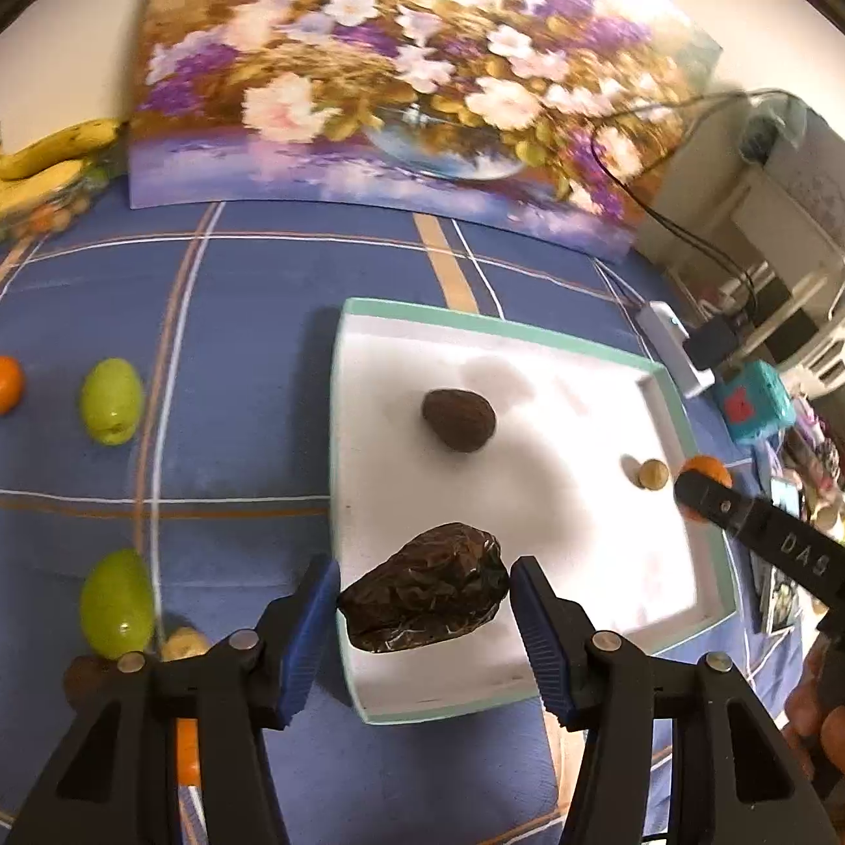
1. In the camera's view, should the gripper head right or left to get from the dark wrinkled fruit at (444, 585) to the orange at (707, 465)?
right
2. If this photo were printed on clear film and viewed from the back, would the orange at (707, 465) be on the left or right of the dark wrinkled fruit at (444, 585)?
left
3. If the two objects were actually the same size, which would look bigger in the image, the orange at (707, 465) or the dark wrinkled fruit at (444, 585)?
the dark wrinkled fruit
